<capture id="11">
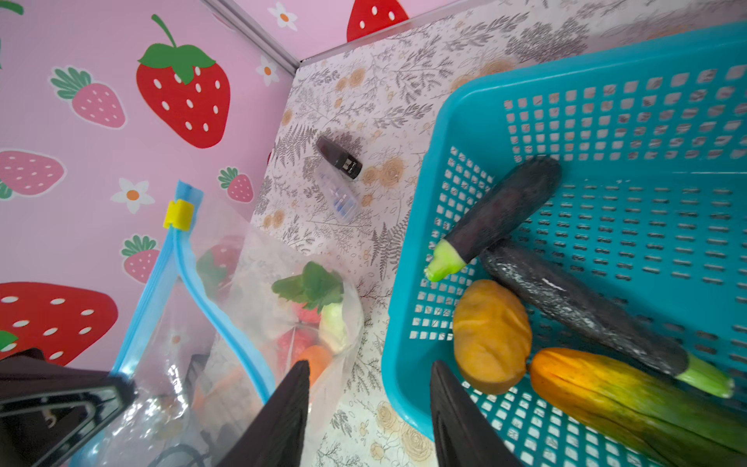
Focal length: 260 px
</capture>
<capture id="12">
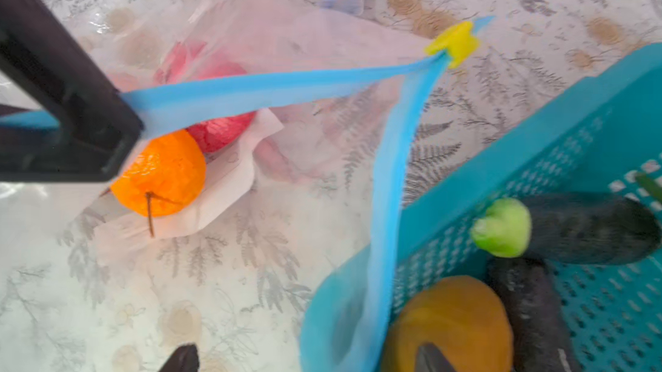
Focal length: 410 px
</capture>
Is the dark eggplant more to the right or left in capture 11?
right

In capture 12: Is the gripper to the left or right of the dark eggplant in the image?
left

